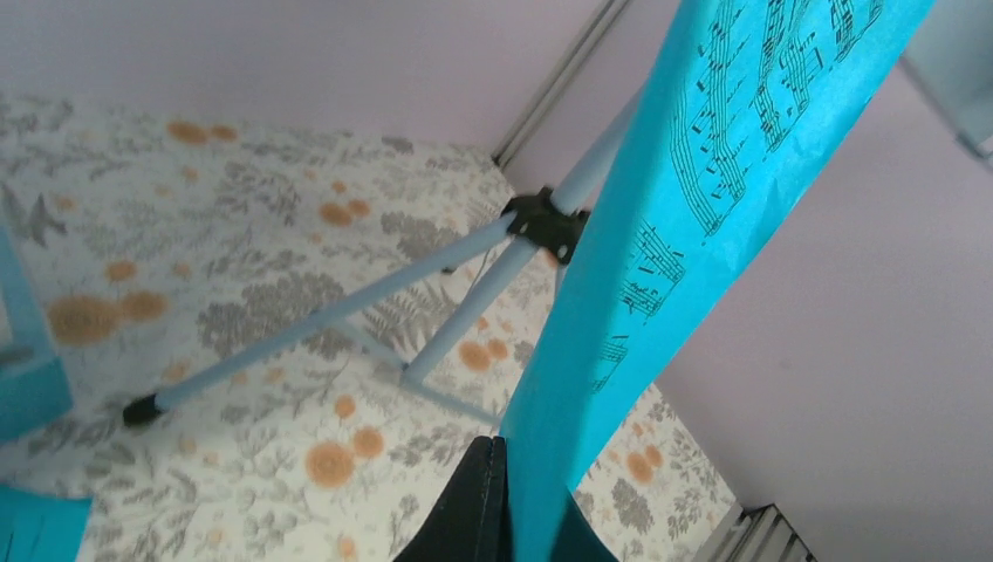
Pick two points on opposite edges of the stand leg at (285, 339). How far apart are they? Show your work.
Actual span ≈ 30.0 cm
Edge pixels: (124, 421), (506, 229)
Apparent span = √((506 − 124)² + (421 − 229)²) = 428 px
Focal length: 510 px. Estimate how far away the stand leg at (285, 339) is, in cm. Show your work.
Depth = focal length × actual span ÷ apparent span = 510 × 30.0 ÷ 428 = 35.7 cm
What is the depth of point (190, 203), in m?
0.506
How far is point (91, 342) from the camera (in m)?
0.379
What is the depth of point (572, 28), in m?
0.809
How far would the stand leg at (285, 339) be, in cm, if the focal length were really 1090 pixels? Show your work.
Depth = focal length × actual span ÷ apparent span = 1090 × 30.0 ÷ 428 = 76.4 cm
